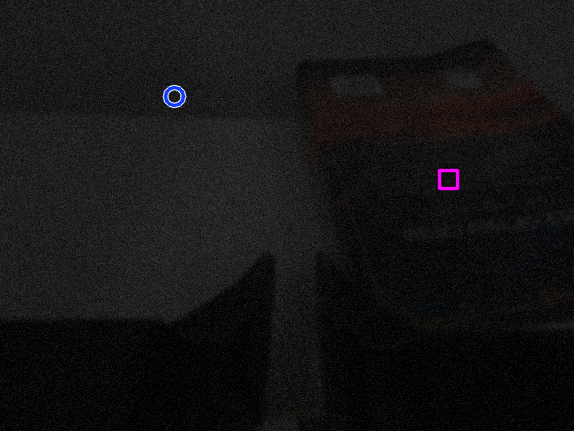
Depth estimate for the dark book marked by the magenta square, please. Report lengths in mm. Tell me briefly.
About 177 millimeters.
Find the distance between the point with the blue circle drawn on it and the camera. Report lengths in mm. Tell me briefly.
Roughly 279 millimeters.
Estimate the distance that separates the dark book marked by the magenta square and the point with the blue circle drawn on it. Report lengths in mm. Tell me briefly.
Close to 215 millimeters.
